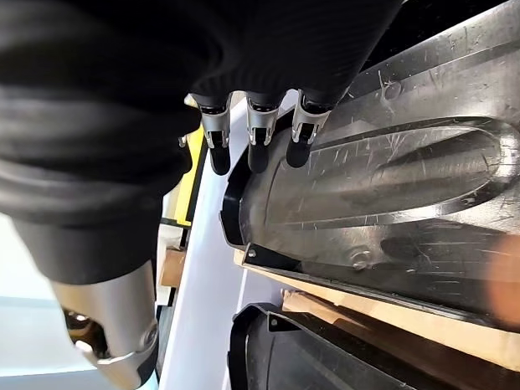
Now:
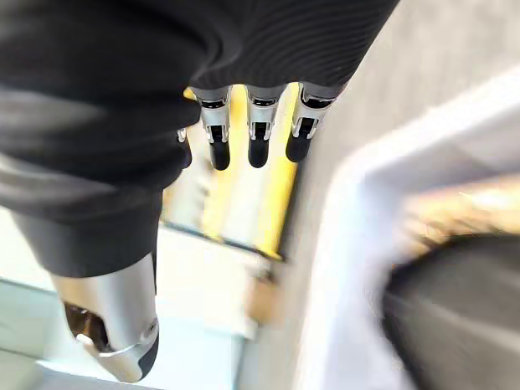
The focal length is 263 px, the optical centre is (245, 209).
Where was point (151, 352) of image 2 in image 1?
on the gripper
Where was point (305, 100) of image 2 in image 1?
on the gripper
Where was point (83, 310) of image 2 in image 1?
on the gripper
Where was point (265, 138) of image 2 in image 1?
on the gripper
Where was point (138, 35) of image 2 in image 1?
on the gripper
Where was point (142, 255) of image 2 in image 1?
on the gripper
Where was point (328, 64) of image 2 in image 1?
on the gripper
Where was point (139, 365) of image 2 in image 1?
on the gripper
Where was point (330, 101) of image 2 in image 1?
on the gripper
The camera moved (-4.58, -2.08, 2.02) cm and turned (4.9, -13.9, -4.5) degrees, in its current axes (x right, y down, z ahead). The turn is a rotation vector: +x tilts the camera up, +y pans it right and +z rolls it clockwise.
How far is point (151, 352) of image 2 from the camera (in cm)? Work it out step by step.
Match in image 1: it moves with the camera, so can't triangulate
Estimated depth ≈ 8.3 cm
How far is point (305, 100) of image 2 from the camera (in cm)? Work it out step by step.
Match in image 1: it moves with the camera, so can't triangulate
Estimated depth ≈ 12.4 cm
